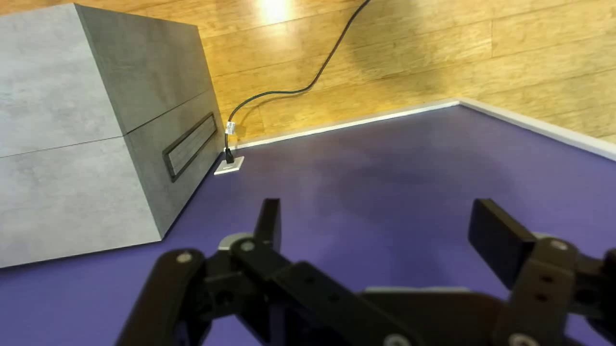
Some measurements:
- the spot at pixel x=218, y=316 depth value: 11.3cm
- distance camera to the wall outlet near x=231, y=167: 113.4cm
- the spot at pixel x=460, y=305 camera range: 9.2cm
